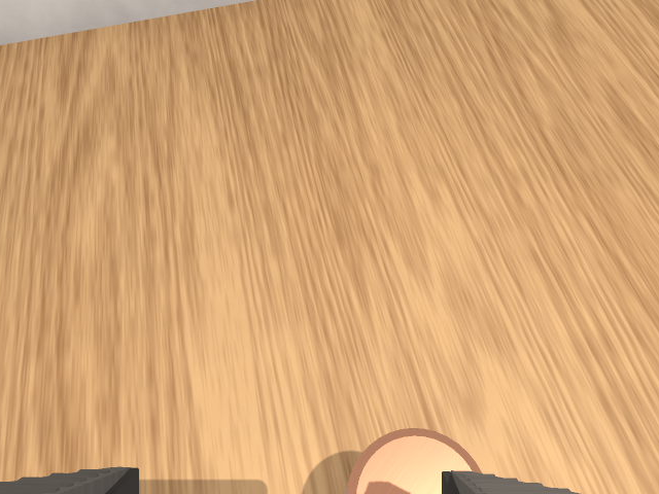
(1) How far does the camera sit from the spot at column 653, row 157 in centimetres?
Solution: Depth: 44.5cm.
(2) How far does the camera sit from the spot at column 640, row 6 in centimetres?
Solution: Depth: 55.0cm.
(3) How far does the camera sit from the spot at column 373, row 256 in centimetres?
Solution: Depth: 41.0cm.
(4) How far does the camera sit from the spot at column 395, row 178 in centimetres?
Solution: Depth: 44.9cm.
(5) How far does the camera sit from the spot at column 445, row 275 in centimetres?
Solution: Depth: 39.8cm.
(6) How far does the camera sit from the spot at column 300, row 276 in centimetres?
Solution: Depth: 40.5cm.
(7) please estimate depth for the spot at column 500, row 149
I need it in centimetres.
Solution: Close to 45.9cm.
